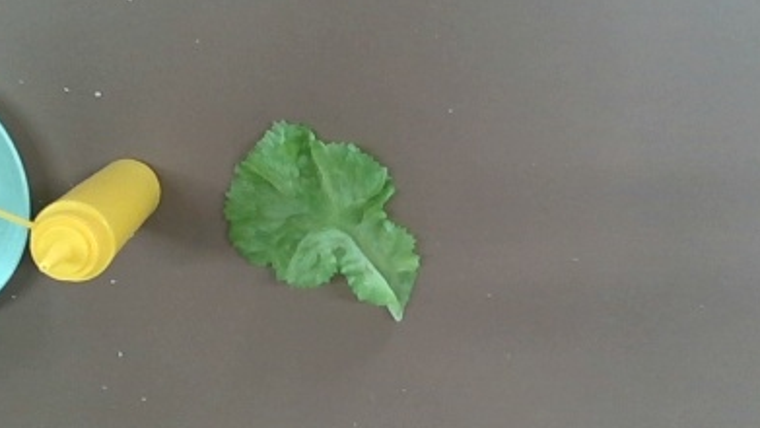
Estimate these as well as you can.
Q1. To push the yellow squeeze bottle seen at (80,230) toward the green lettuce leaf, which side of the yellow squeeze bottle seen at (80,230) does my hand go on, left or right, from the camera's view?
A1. left

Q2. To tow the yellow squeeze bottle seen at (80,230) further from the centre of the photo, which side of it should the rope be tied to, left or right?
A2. left

